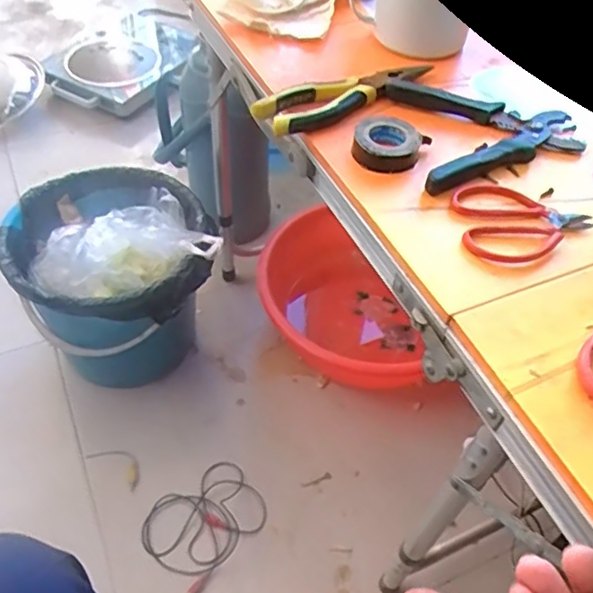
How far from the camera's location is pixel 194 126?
0.909 meters

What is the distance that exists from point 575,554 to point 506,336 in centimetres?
13.9

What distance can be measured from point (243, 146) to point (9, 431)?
540mm

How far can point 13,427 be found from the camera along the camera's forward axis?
2.891 feet

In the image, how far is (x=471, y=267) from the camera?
41.8cm

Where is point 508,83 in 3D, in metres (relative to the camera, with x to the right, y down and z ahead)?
(0.203, -0.204, 0.579)

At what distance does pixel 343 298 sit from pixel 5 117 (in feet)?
2.469

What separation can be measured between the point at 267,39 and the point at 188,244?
11.37 inches

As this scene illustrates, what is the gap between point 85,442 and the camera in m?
0.875

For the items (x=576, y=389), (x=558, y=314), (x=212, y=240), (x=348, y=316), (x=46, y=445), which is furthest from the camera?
(x=348, y=316)

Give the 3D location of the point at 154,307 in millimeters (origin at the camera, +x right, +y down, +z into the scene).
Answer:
(-183, 15, 782)

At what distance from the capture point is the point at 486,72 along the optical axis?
59.0 centimetres

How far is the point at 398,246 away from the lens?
43.1 cm

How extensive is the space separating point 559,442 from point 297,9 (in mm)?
478

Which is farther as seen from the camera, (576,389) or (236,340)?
(236,340)

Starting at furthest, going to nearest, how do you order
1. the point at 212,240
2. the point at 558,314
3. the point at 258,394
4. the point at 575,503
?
the point at 258,394
the point at 212,240
the point at 558,314
the point at 575,503

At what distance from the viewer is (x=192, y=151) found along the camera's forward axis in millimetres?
969

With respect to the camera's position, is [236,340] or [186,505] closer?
[186,505]

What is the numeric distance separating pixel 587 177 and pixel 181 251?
500 millimetres

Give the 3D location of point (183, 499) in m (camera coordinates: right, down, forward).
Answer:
(-0.157, 0.283, 0.844)

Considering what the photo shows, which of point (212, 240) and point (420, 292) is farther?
point (212, 240)

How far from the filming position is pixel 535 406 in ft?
1.160

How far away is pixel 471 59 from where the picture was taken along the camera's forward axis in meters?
0.604
